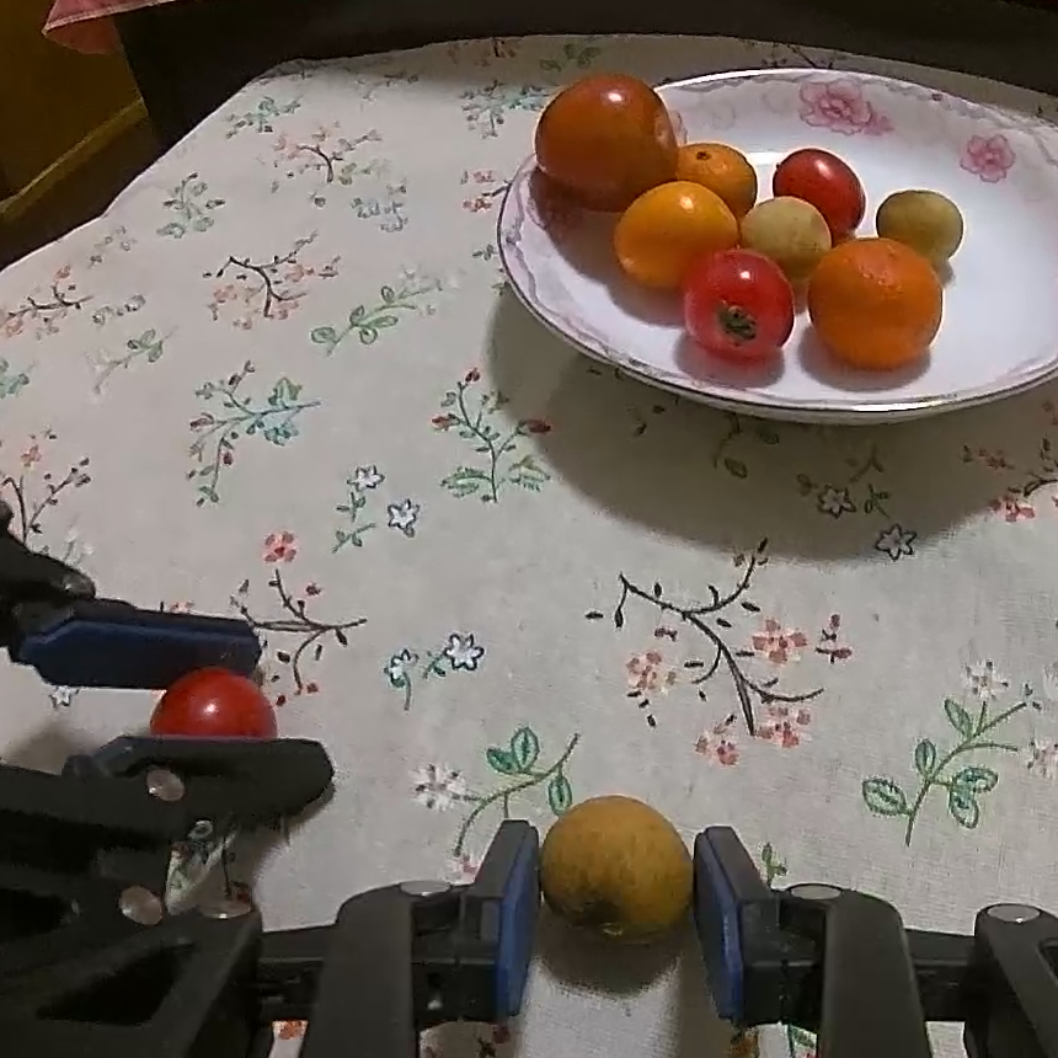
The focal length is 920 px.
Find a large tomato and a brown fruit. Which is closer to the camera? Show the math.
Large tomato: at (605, 143), depth ~ 23.5 cm
Brown fruit: at (613, 854), depth ~ 13.7 cm
Depths: 13.7 < 23.5
Closer to the camera: brown fruit
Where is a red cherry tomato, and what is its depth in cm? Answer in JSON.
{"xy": [736, 293], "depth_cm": 21.7}
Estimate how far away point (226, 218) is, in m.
0.327
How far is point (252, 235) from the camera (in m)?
0.317
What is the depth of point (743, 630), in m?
0.202
